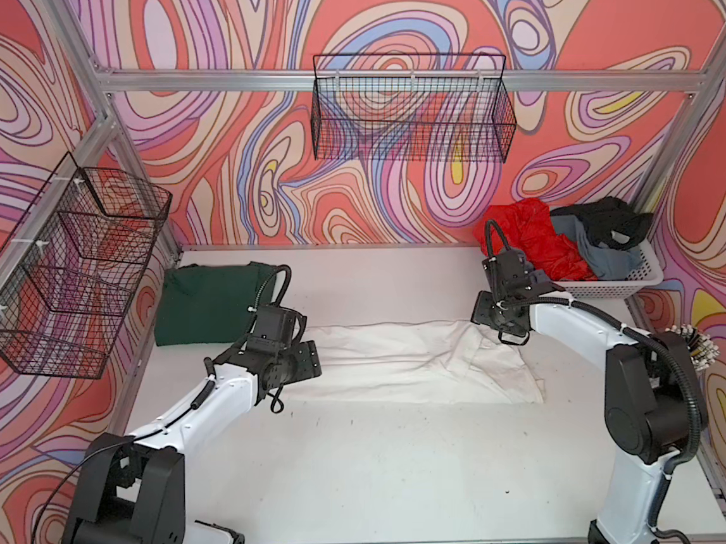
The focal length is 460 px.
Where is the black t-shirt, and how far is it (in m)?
(612, 224), 1.135 m
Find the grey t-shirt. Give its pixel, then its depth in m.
(605, 262), 1.076 m
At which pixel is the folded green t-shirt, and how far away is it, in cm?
(190, 309), 108.7 cm
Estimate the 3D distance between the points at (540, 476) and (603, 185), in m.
0.73
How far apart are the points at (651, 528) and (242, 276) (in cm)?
94.0
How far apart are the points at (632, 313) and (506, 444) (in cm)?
49.8
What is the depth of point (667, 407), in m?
0.53
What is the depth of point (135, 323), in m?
1.09
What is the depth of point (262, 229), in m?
1.24
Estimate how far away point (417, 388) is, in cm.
96.4
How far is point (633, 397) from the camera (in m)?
0.52
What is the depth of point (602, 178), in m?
1.15
